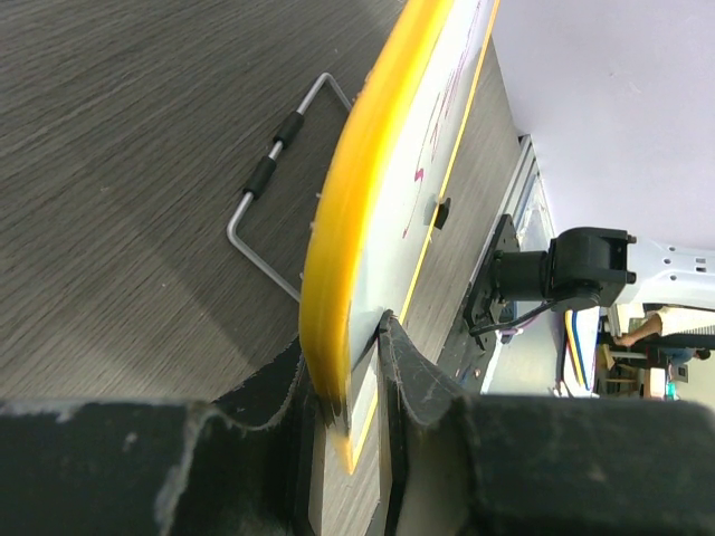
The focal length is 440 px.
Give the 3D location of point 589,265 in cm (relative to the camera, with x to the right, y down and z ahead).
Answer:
(24.6, -0.6, 46.4)

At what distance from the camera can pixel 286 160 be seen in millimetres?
278

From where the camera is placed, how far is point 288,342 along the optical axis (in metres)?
0.274

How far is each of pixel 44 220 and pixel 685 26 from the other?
0.715m

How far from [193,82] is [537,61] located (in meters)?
0.586

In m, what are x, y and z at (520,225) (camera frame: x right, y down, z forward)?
(0.250, -0.070, 0.678)

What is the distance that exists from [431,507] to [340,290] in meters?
0.036

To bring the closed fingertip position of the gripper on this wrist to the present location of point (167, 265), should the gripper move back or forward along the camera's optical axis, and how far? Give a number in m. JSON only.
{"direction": "forward", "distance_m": 0.061}

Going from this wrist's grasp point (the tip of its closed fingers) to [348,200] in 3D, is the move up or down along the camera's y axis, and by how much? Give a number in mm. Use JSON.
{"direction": "up", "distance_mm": 30}

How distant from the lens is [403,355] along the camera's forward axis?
0.339 feet

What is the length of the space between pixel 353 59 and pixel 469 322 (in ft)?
0.988

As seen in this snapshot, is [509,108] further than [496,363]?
Yes

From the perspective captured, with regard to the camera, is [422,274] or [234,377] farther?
[422,274]

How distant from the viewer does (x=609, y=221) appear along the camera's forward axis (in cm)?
81.0

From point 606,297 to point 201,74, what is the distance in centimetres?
44.8

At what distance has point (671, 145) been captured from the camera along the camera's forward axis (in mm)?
658

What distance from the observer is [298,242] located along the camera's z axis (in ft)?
0.932

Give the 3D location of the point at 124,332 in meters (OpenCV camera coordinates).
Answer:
(-0.104, 0.027, 0.193)

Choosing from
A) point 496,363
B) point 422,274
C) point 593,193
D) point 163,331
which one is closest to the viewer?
point 163,331

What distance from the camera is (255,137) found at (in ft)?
0.846

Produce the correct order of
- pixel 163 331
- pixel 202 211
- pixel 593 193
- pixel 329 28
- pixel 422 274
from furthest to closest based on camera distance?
pixel 593 193
pixel 422 274
pixel 329 28
pixel 202 211
pixel 163 331

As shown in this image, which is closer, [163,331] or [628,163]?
[163,331]

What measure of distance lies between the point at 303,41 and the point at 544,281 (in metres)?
0.374

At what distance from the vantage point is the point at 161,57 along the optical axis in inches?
8.35

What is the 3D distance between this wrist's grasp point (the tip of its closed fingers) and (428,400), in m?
0.074

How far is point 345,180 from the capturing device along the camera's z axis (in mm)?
73

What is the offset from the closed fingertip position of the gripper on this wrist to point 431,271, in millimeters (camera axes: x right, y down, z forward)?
(76, -17, 288)
